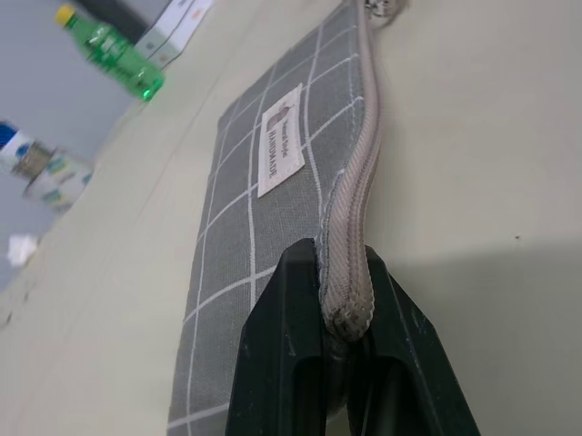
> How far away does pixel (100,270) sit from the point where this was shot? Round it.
Roughly 0.31 meters from the viewpoint.
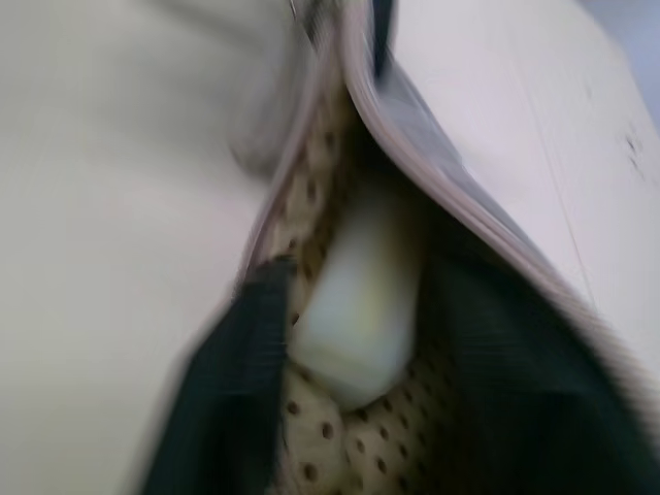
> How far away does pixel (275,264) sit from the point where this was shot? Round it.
Roughly 0.09 meters from the viewpoint.
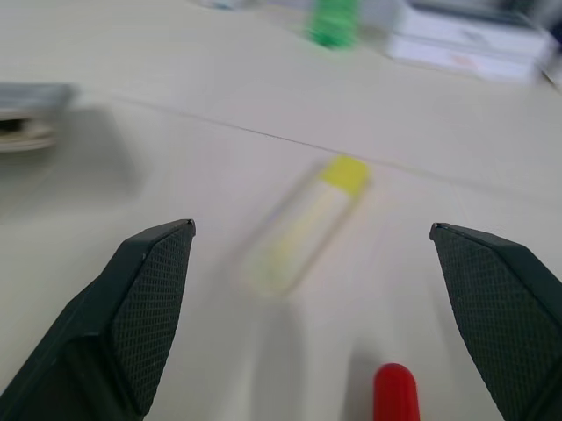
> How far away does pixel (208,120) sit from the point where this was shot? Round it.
Roughly 0.30 meters from the viewpoint.
